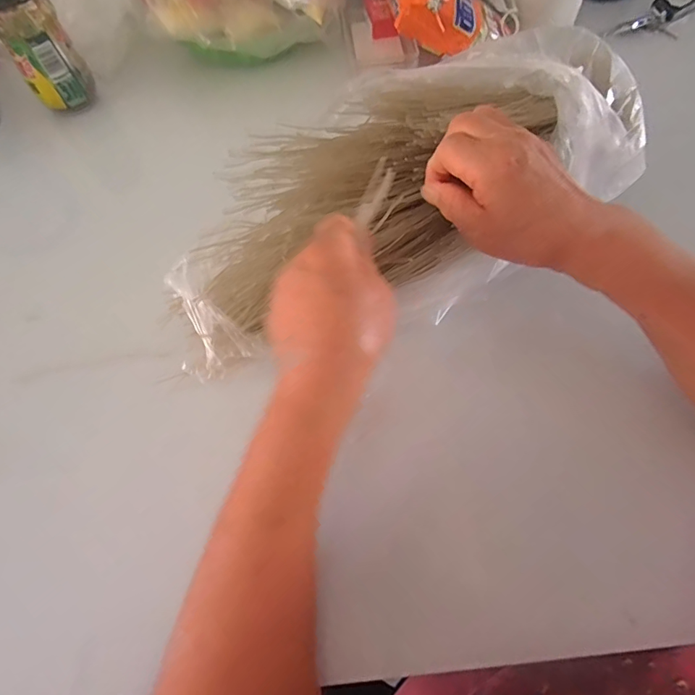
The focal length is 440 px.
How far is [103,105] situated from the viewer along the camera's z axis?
1.838 ft

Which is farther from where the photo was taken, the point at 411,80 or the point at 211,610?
the point at 411,80

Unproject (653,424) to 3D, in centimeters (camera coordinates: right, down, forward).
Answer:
(21.7, 5.4, 31.7)

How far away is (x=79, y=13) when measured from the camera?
0.55 metres

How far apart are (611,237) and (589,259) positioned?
0.02m

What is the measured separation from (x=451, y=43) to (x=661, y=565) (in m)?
0.52

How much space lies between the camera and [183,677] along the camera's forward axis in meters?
0.20

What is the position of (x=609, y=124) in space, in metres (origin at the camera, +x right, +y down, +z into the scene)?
(0.173, -0.148, 0.290)

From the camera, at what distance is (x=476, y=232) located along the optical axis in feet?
0.95

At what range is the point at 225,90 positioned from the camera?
53.7 cm

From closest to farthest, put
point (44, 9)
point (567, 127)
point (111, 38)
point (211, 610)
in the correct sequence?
point (211, 610) → point (567, 127) → point (44, 9) → point (111, 38)

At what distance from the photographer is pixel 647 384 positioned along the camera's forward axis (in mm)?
312

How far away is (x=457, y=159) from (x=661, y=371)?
0.656 feet

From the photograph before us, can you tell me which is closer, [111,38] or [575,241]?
[575,241]

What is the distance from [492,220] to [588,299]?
0.09m

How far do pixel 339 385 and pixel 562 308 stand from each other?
19.5cm

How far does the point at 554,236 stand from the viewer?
0.27 m

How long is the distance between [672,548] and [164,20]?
0.68 m

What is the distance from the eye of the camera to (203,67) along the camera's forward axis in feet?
1.74

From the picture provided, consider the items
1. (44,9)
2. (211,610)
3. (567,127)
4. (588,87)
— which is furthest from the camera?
(44,9)

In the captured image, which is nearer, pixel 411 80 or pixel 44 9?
pixel 411 80

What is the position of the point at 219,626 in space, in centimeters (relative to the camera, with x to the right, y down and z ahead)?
(-5.8, 12.7, 20.0)

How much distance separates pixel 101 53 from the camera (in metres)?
0.55
